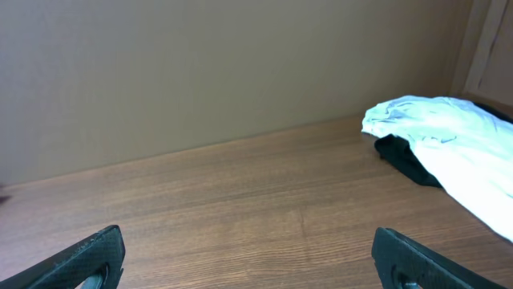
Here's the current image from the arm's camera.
With respect to the fingers, the dark garment located at (393, 145) is located on the right.
